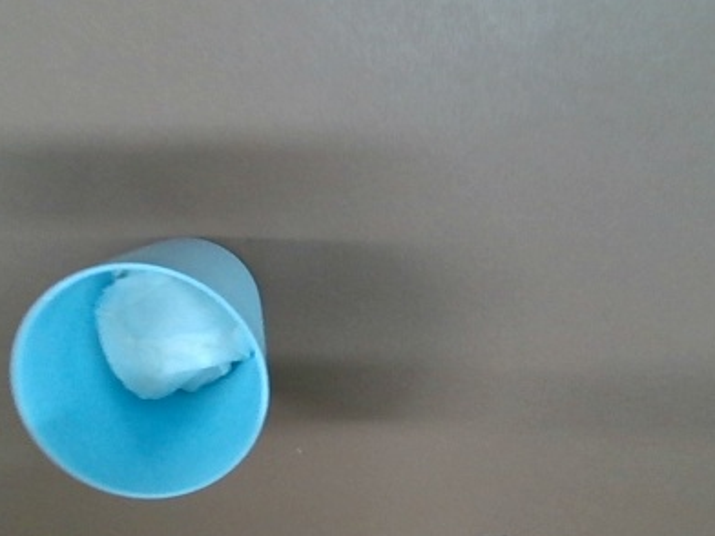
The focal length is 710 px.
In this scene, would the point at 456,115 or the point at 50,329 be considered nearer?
the point at 50,329

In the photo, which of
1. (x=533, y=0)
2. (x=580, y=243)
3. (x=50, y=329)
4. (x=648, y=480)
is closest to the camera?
(x=50, y=329)

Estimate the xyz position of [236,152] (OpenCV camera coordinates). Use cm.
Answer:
(-4.6, -4.4, 26.6)

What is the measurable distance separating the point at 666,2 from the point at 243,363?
0.201 meters

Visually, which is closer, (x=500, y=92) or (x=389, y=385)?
(x=500, y=92)

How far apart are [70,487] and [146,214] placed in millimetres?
130

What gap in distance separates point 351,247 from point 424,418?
8.0 centimetres

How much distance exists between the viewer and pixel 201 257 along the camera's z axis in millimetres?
243

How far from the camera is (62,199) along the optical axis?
27.0cm

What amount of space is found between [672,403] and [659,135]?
0.111m

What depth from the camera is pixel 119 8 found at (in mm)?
252

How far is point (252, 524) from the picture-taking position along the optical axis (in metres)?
0.309

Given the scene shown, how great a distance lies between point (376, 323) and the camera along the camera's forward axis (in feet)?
0.938

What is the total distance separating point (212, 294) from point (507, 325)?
130 millimetres

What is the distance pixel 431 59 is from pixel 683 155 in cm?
10.1

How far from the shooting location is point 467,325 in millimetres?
287

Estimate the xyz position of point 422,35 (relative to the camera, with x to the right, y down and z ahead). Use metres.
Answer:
(0.023, -0.083, 0.257)

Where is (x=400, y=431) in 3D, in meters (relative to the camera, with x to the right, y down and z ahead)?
(0.018, 0.069, 0.299)

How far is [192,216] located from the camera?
27.3 cm

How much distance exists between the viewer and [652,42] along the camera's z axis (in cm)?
26.0

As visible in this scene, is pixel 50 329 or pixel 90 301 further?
pixel 90 301

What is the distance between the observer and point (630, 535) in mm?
314

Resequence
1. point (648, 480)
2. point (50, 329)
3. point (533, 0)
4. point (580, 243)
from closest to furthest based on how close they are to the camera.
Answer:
point (50, 329)
point (533, 0)
point (580, 243)
point (648, 480)
